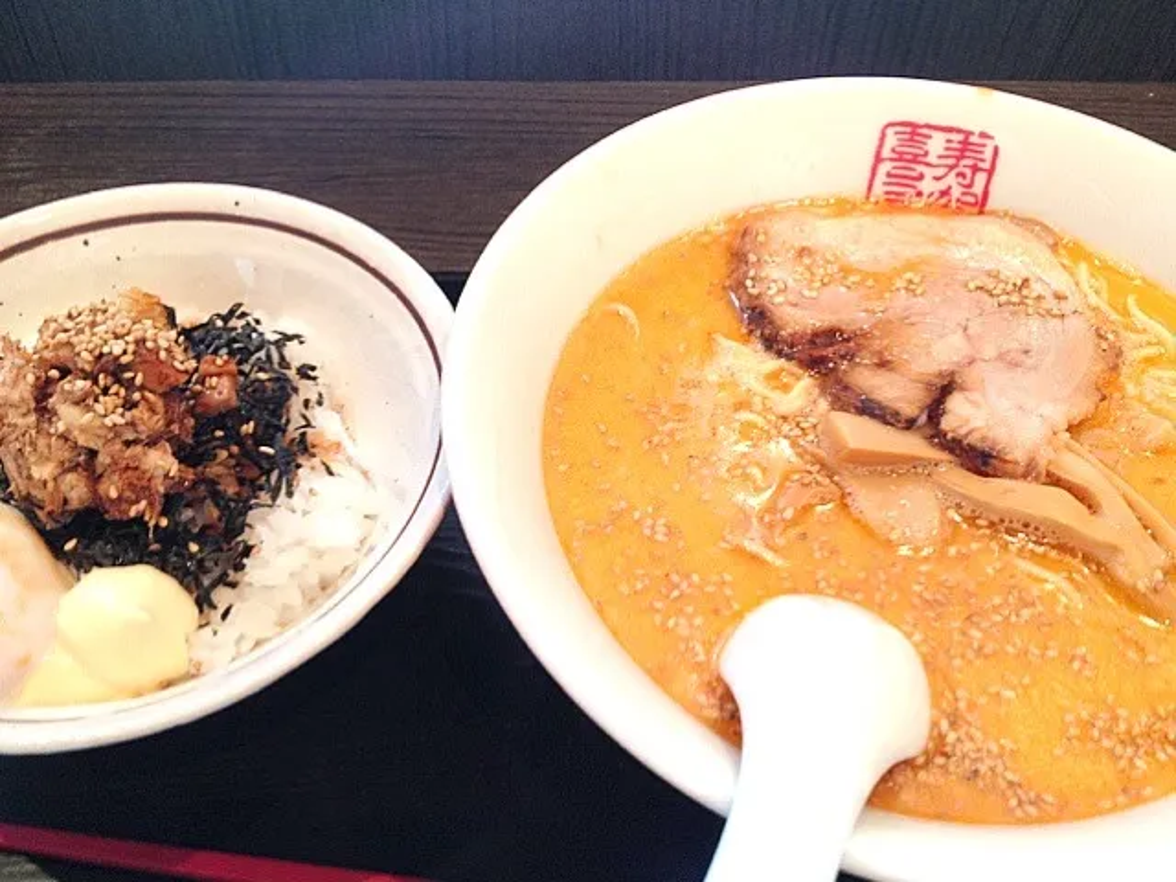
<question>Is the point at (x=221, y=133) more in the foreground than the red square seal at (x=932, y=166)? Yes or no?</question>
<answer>No.</answer>
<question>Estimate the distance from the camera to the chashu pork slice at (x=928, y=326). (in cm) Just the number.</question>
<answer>37.1</answer>
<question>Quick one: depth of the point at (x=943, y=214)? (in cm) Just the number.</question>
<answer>40.3</answer>
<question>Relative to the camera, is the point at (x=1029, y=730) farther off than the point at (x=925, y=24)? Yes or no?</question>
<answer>No.</answer>
